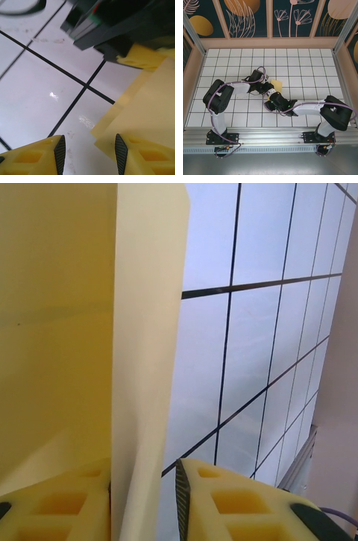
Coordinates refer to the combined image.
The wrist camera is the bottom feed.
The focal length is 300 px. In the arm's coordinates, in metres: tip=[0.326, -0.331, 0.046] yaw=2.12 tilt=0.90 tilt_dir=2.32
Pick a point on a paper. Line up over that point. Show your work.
Paper: pixel (132, 332)
Where the gripper would land: (79, 434)
Error right in the image ≈ 0.011 m
Error up in the image ≈ 0.041 m
Image right, in the arm's axes = (cos(yaw), sin(yaw)) = (cos(2.12), sin(2.12)) = (-0.522, 0.853)
Image up, in the arm's axes = (-sin(yaw), cos(yaw)) = (-0.853, -0.522)
Move = error right × image right + error up × image up = 0.011 × (-0.522, 0.853) + 0.041 × (-0.853, -0.522) = (-0.041, -0.012) m
Target = tip + move = (0.326, -0.331) + (-0.041, -0.012) = (0.285, -0.343) m
Length of the move = √((-0.041)² + (-0.012)²) = 0.043 m
Lined up before the move (within 0.02 m)? 0.043 ≥ 0.02, so no
